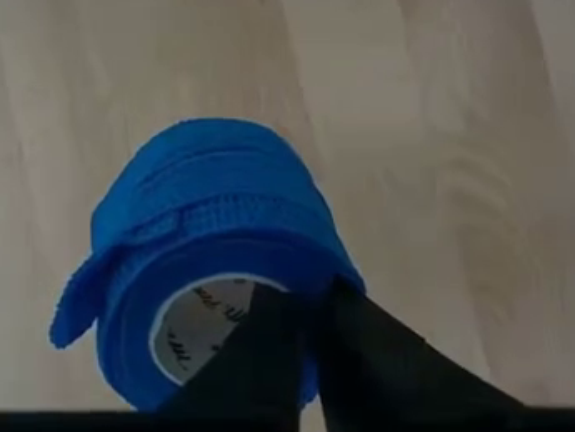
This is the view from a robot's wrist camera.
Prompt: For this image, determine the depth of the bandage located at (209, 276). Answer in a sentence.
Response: Seen from the camera, the bandage located at (209, 276) lies at a depth of 9.5 centimetres.

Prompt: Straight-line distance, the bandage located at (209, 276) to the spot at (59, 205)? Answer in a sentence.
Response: The spot at (59, 205) lies at a distance from the bandage located at (209, 276) of about 15.5 centimetres.

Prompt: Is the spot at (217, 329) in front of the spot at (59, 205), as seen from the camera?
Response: Yes.

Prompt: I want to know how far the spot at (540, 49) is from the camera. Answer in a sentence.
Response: Measured from the camera, the spot at (540, 49) is 18.8 centimetres away.

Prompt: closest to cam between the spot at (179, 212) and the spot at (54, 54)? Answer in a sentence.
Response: Measured from the camera, the closer of the spot at (179, 212) and the spot at (54, 54) is the spot at (179, 212).

